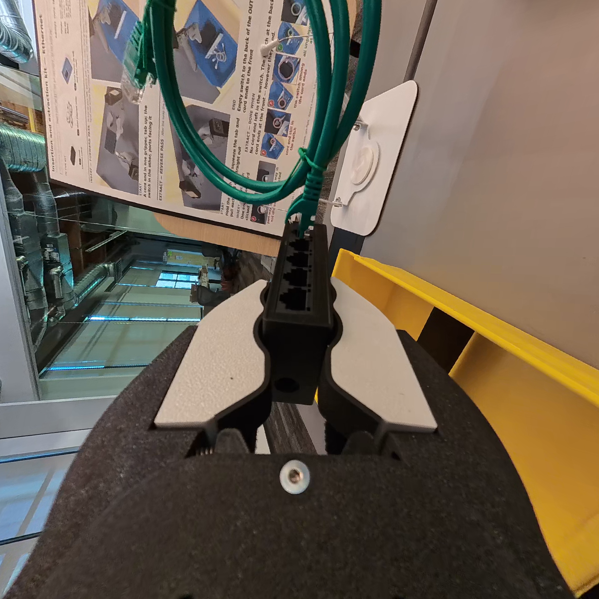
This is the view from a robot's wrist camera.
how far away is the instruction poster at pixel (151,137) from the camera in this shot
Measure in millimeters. 341
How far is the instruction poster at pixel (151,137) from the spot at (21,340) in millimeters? 3167
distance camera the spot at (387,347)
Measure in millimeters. 86
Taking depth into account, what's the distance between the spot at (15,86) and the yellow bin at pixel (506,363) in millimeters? 3445
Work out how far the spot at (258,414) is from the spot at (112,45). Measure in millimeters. 484
